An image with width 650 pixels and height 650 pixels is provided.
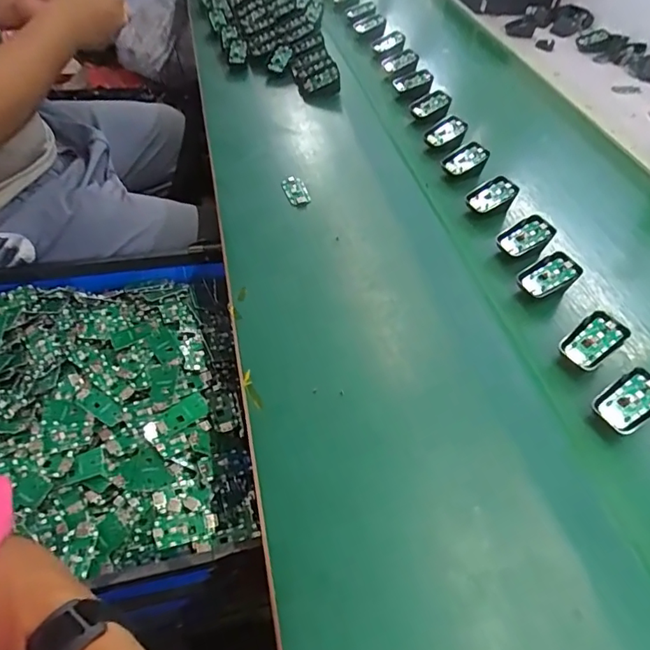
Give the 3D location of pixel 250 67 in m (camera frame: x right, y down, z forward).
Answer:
(-0.146, -0.502, 0.958)

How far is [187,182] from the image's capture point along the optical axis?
107.1cm

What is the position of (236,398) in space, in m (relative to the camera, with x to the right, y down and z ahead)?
(-0.109, 0.091, 0.604)

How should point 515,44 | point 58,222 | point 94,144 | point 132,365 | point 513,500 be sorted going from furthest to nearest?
point 515,44 → point 94,144 → point 58,222 → point 132,365 → point 513,500

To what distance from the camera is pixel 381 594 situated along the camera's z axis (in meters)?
0.379

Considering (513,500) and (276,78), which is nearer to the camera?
(513,500)

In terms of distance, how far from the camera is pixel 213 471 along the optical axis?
0.541 metres

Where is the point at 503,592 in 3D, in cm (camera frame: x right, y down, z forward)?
(13.9, 20.8, 38.2)

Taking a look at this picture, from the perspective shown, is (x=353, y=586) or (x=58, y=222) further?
(x=58, y=222)

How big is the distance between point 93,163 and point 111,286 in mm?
235

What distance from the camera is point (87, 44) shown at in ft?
2.463

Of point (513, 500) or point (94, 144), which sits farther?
point (94, 144)

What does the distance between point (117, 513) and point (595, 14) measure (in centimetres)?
150.3

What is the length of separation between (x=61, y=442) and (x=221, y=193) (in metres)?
0.395

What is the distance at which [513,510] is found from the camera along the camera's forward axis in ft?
1.395

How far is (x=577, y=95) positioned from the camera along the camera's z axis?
102.1 centimetres

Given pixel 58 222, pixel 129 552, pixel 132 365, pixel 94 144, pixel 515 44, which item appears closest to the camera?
pixel 129 552

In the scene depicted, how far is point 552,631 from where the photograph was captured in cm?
36.6

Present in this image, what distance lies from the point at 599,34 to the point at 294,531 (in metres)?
1.343

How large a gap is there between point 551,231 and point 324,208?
0.993 feet

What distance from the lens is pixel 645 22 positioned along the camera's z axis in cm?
116.6

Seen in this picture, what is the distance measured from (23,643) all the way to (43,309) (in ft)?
1.601

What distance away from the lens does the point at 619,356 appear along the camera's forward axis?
21.73 inches
